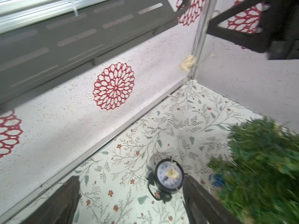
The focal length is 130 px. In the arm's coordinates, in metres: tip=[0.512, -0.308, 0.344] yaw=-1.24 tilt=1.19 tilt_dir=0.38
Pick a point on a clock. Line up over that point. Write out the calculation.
Clock: at (161, 170)
Spot straight below the gripper: (149, 215)
Error right in the picture ≈ 0.047 m
Error up in the picture ≈ 0.097 m
Picture right, in the arm's axes = (cos(yaw), sin(yaw)) = (cos(-1.24), sin(-1.24)) = (0.325, -0.946)
Picture up, in the arm's axes = (-sin(yaw), cos(yaw)) = (0.946, 0.325)
Move = error right × picture right + error up × picture up = 0.047 × (0.325, -0.946) + 0.097 × (0.946, 0.325) = (0.107, -0.013) m
Goal = tip + move = (0.512, -0.308) + (0.107, -0.013) = (0.619, -0.321) m
Length of the move = √(0.107² + (-0.013)²) = 0.108 m
Lined up to begin with (within 0.02 m)? 0.108 ≥ 0.02, so no
